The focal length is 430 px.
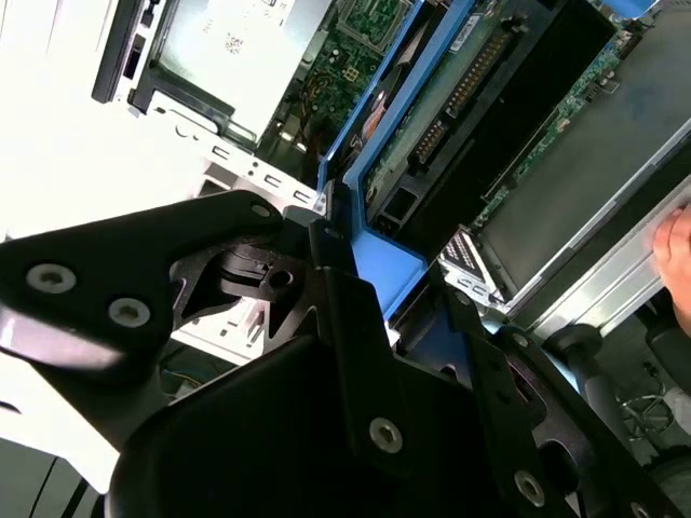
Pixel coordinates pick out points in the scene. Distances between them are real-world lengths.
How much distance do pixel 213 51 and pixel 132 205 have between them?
282mm

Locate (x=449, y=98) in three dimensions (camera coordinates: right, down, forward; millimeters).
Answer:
(31, -47, 126)

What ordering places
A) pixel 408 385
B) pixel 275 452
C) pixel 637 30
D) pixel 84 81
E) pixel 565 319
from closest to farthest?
pixel 275 452
pixel 408 385
pixel 84 81
pixel 637 30
pixel 565 319

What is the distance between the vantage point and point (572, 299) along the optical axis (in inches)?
21.80

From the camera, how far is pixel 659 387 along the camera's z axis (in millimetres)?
1710

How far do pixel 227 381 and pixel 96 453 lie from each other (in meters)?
0.021

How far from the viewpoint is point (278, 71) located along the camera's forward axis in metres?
0.265

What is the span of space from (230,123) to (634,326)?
1.769 meters

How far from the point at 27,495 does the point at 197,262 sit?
130.3 centimetres

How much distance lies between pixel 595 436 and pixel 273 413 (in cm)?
7.7

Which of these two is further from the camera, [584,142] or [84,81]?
[584,142]

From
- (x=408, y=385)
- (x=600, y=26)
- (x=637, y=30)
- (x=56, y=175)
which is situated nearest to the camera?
(x=408, y=385)

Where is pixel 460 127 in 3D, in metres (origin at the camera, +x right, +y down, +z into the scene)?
(0.034, -0.038, 0.125)

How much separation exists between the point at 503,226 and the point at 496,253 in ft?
0.108

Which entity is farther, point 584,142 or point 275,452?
point 584,142

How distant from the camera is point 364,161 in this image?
0.543ft

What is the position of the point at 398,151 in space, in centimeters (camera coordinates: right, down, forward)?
(1.9, -3.6, 14.7)

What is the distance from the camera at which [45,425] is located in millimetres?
68

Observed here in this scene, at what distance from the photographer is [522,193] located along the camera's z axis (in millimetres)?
440

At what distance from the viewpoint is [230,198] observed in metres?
0.107

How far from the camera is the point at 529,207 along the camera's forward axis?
41.7cm

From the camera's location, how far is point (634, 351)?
1.644 m

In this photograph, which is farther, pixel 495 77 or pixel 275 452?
pixel 495 77
